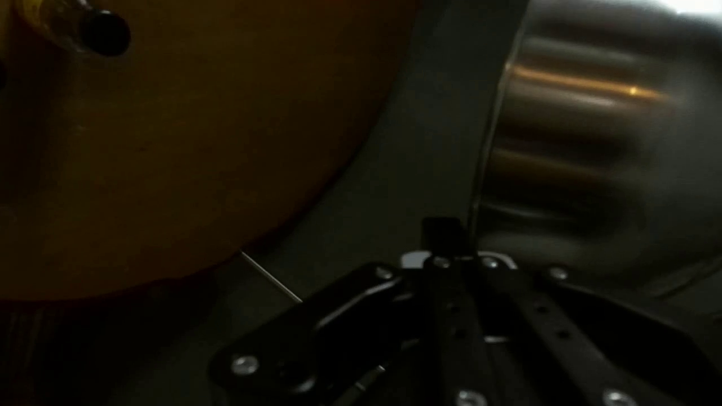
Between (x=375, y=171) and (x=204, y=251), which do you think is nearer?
(x=204, y=251)

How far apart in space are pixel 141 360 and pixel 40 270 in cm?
45.0

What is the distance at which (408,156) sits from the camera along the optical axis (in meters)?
1.014

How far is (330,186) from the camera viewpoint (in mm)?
1031

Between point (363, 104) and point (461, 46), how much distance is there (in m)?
0.349

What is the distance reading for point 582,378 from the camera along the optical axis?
0.239ft

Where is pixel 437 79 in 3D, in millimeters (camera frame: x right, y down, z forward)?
(196, -333, 1096)

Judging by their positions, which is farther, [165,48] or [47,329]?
[47,329]

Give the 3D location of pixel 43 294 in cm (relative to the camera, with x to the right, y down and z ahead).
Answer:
(-48.1, 13.4, 62.3)

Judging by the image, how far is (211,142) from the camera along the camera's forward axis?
28.91 inches

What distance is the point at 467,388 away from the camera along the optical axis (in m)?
0.071

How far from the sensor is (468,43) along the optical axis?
1.121 meters

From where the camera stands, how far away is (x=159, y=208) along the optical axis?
2.324 ft

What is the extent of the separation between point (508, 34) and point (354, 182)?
22.43 inches

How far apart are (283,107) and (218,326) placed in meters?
0.529

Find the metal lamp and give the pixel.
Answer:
[575, 152]

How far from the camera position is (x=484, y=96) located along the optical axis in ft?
3.376

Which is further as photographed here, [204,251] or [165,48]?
[204,251]
